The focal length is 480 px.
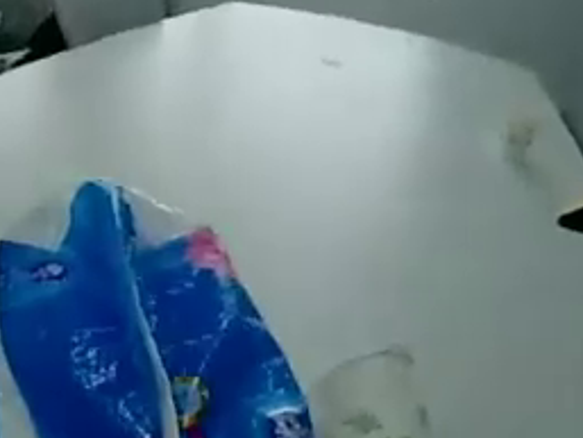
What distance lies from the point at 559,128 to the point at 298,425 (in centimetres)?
83.9

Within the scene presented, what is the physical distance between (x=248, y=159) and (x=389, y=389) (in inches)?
14.01

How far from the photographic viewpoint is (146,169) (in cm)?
53.6

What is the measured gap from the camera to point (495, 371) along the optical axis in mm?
345

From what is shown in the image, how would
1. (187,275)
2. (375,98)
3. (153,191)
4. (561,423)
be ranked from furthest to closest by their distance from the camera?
(375,98) > (153,191) > (561,423) > (187,275)

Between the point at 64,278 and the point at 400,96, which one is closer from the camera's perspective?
the point at 64,278

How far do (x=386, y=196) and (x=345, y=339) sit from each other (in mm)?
212

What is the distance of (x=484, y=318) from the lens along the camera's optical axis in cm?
38.9

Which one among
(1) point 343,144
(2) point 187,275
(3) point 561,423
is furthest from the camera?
(1) point 343,144

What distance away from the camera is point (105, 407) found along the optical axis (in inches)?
4.44

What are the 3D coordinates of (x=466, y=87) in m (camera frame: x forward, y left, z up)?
(0.870, -0.349, 0.252)

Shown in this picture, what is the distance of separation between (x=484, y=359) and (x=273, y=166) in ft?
1.048

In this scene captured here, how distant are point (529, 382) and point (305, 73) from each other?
2.128 ft

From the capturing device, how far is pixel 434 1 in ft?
6.453

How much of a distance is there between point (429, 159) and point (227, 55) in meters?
0.479

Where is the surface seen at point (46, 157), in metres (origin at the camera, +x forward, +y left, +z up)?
(0.549, 0.308, 0.080)

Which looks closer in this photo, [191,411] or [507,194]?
[191,411]

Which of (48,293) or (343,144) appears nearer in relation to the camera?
(48,293)

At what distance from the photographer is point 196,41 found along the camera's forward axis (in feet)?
3.196

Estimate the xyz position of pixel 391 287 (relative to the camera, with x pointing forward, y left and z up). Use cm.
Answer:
(41.2, -8.9, -5.8)

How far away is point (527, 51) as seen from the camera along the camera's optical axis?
189.8 centimetres

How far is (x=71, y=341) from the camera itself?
0.410ft

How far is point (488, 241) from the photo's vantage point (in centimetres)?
47.7
